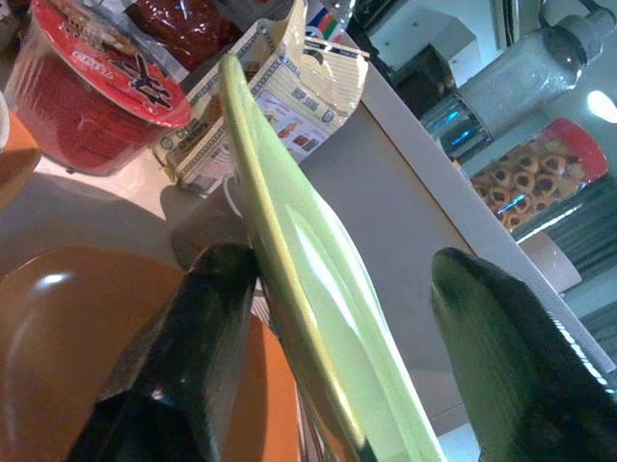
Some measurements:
### farther from camera: the surface at [304, 420] than the surface at [419, 132]? Reply YES or NO.
NO.

### I'm trying to tell which is farther from the camera, the surface at [562, 64] or the surface at [40, 77].
I think the surface at [562, 64].

### Depth reading at the surface at [234, 24]? Measure in centimetres.
Approximately 42.2 cm.

